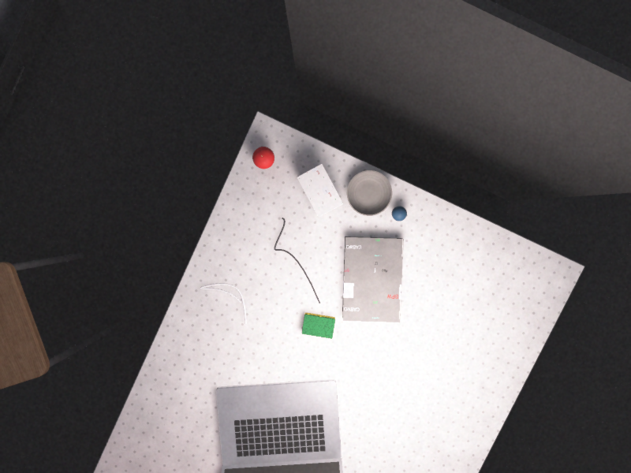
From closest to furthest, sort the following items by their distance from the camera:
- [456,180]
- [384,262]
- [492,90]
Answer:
[492,90], [384,262], [456,180]

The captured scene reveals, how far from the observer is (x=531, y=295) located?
115.7cm

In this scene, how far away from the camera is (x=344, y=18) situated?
2.989 feet

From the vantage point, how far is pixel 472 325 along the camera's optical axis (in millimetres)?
1164

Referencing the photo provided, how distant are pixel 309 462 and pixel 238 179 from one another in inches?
33.80

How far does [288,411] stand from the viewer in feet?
3.843

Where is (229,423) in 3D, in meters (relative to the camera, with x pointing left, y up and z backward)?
(0.253, -0.554, -1.175)

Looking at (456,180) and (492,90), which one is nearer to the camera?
(492,90)

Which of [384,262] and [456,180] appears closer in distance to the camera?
[384,262]

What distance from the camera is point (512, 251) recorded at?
1150mm

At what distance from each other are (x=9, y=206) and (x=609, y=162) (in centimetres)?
235.4

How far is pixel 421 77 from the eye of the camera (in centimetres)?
102.3

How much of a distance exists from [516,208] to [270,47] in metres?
1.357

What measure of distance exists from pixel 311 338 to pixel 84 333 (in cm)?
133.1

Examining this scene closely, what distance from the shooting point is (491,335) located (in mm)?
1165

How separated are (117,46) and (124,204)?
0.727 metres

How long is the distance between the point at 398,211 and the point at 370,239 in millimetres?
110

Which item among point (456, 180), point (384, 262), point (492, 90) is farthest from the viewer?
point (456, 180)

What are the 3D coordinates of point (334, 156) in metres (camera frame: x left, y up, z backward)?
(-0.055, 0.230, -1.139)

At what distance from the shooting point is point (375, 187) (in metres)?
1.139

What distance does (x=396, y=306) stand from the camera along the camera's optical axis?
113.1cm

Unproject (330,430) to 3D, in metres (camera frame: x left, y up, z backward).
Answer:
(-0.045, -0.575, -1.173)
